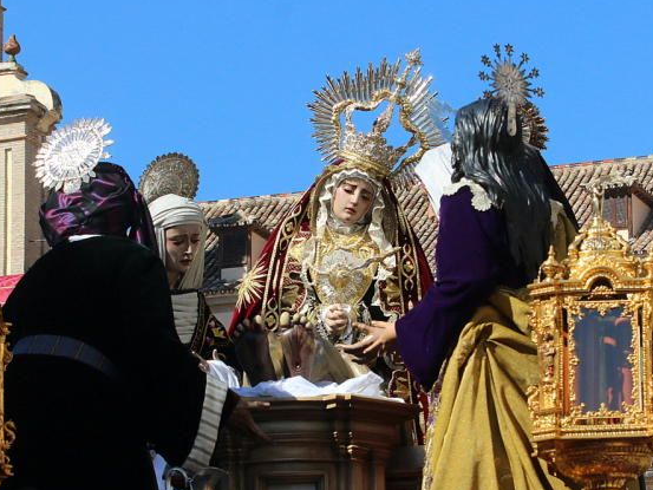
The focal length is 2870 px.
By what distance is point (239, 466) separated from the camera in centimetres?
1462

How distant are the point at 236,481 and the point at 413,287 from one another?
1.76 m

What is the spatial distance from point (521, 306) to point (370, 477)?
4.30 feet

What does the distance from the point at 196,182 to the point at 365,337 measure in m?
1.62

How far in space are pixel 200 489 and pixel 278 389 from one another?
741 mm

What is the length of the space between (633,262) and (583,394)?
2.20ft

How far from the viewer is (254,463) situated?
14655mm

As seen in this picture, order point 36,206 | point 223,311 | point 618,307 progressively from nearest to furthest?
point 618,307 < point 223,311 < point 36,206

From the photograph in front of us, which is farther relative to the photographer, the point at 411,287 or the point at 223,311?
the point at 223,311

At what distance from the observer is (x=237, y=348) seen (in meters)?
15.7

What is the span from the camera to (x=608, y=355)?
44.2ft

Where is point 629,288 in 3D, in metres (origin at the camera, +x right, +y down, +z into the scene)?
(1.42, 0.20, 13.43)

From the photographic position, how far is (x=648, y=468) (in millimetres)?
13616

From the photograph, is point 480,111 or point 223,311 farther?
point 223,311

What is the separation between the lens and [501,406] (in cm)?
1386

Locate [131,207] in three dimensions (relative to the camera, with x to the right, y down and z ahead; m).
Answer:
(-1.02, -0.20, 14.95)

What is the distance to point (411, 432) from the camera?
15.2 m

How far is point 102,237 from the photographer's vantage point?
1451 cm

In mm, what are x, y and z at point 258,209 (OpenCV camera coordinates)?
(-1193, -617, 49939)

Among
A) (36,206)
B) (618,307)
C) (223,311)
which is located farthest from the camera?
(36,206)

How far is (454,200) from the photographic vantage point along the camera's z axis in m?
14.3

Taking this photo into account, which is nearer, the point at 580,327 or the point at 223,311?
the point at 580,327

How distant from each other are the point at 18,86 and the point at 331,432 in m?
39.3
